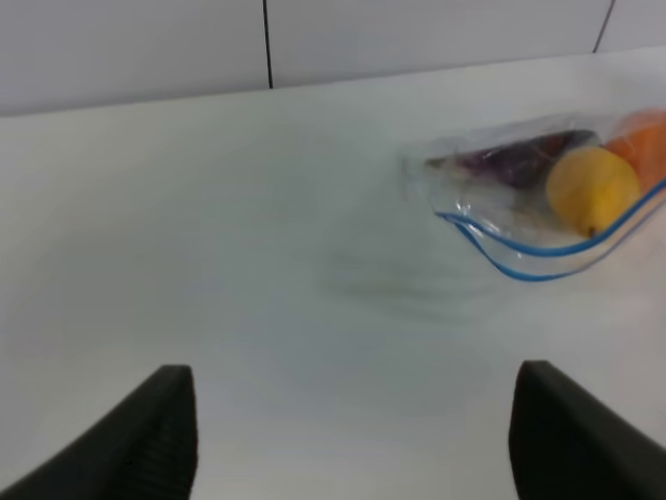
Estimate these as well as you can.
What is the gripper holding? The gripper isn't holding anything.
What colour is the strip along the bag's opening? Blue
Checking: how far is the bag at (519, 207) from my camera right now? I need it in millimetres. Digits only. 583
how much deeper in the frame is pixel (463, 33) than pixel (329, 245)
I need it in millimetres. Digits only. 186
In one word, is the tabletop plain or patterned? Plain
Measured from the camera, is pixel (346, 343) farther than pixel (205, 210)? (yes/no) no
